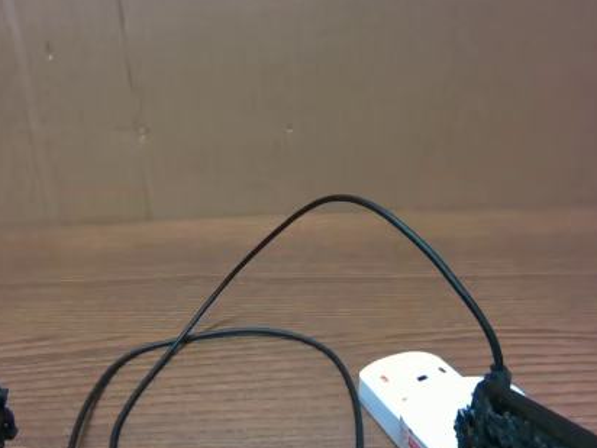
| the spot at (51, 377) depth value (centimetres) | 35.3 |
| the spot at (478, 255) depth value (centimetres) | 52.7 |
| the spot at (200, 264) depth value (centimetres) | 51.9 |
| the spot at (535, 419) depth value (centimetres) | 8.0 |
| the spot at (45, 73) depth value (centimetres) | 55.8 |
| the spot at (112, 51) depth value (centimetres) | 55.2 |
